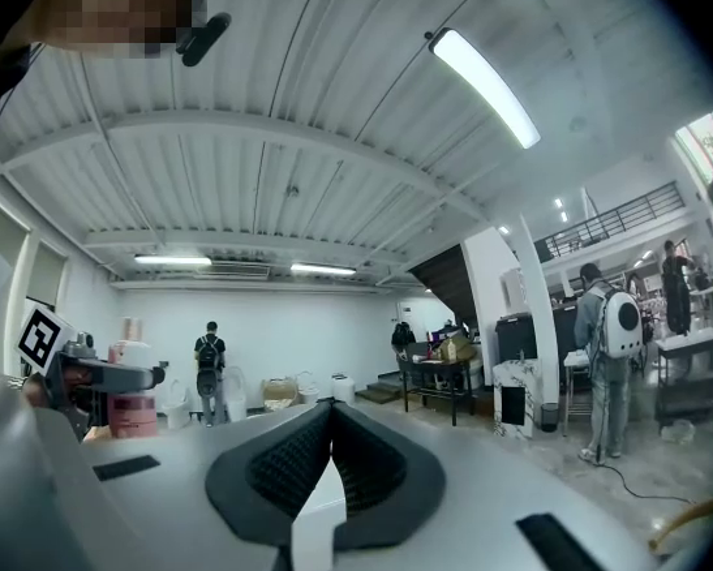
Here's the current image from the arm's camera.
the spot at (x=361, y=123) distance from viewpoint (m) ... 1.38
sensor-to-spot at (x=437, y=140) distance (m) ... 1.59
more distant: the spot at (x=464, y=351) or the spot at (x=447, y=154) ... spot at (x=464, y=351)
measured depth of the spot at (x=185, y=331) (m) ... 2.85
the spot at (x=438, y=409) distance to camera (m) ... 2.83
